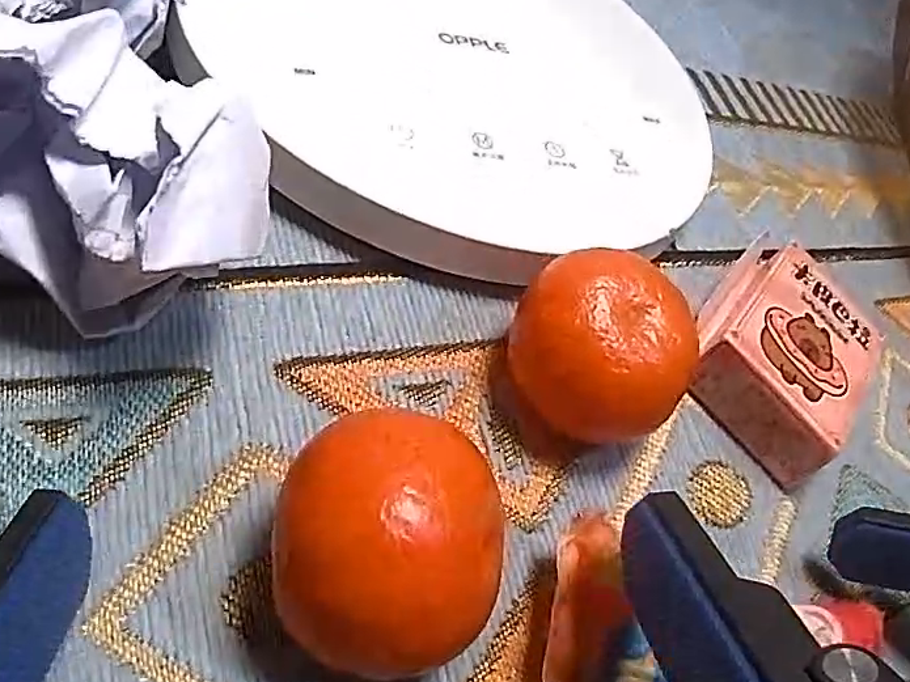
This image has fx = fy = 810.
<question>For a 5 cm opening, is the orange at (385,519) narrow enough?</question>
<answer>yes</answer>
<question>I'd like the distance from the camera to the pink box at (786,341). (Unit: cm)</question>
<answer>17.0 cm</answer>
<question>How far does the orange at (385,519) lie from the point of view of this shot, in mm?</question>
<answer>101 mm</answer>
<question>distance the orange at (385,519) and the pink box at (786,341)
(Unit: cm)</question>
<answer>12.1 cm</answer>
